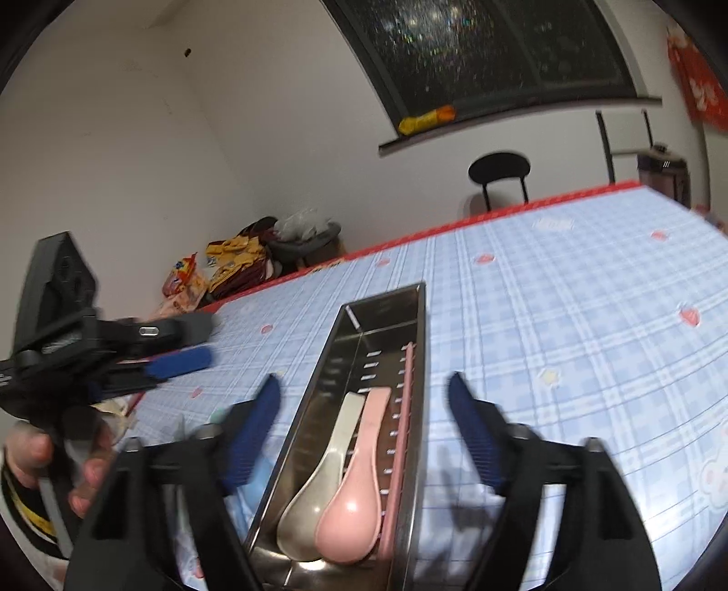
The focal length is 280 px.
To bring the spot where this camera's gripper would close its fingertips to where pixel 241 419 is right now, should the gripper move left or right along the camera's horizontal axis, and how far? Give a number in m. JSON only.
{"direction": "left", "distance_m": 0.043}

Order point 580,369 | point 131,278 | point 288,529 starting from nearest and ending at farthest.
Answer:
1. point 288,529
2. point 580,369
3. point 131,278

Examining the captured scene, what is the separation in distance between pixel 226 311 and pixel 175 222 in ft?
2.08

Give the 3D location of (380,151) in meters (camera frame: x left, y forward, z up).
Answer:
(-0.079, 1.089, 0.657)

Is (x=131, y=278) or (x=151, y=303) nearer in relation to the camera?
(x=131, y=278)

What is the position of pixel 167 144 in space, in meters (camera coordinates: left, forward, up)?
(0.895, 0.899, 0.728)

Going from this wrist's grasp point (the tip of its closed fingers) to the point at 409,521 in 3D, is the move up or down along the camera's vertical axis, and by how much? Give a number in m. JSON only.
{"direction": "down", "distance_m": 0.063}

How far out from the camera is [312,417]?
199mm

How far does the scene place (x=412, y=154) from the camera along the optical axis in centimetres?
106.3

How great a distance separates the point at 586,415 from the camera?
12.5cm

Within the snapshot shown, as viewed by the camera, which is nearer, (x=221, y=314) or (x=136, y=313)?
(x=221, y=314)

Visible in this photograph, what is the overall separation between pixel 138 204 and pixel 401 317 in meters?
1.10

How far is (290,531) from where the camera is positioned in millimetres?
123

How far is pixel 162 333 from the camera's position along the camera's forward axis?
11.2 cm

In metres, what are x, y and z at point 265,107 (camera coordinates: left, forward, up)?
(0.469, 1.054, 0.948)

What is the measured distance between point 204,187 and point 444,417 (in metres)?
1.38

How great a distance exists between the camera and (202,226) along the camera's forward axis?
42.08 inches

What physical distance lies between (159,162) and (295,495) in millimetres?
1322

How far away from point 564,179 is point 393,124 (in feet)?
2.63

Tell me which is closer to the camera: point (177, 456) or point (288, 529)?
point (177, 456)

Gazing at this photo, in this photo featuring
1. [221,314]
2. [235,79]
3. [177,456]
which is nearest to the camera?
[177,456]

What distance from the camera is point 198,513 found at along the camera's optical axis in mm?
45

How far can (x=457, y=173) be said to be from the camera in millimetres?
1059

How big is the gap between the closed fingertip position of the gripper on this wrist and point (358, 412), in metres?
0.09

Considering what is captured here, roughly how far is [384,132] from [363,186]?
0.885ft

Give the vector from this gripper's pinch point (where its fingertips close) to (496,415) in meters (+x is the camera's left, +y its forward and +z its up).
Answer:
(-0.046, -0.045, -0.003)

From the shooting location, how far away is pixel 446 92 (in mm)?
944
